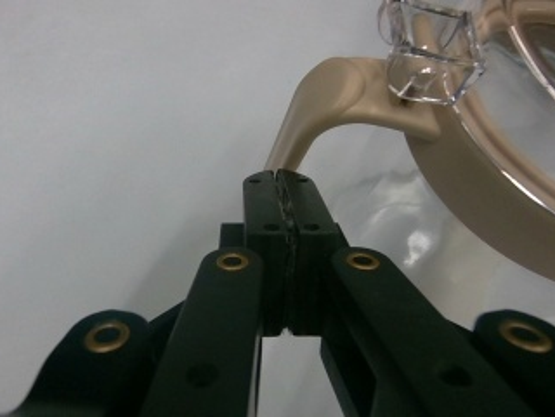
1. Depth of point (340, 115) from the viewer? Tell me briefly.
In this image, the depth of point (340, 115) is roughly 9.6 cm.
2. How far back from the lens is the tan strap at (314, 105)? Tell me briefly.
The tan strap at (314, 105) has a depth from the camera of 10.1 cm.
3. Tell me if point (366, 46) is nearer to the camera than 30 cm.
Yes.
4. How far off is point (396, 204) from whoever took this picture? Tell me briefly.
Relative to the camera, point (396, 204) sits at a depth of 18.0 cm.
5. Which is further off, point (434, 52) or point (167, 120)? Tell me briefly.
Between point (434, 52) and point (167, 120), the greater distance from the camera belongs to point (167, 120).
6. Point (7, 214) nearer to the lens than point (269, 304)?
No.
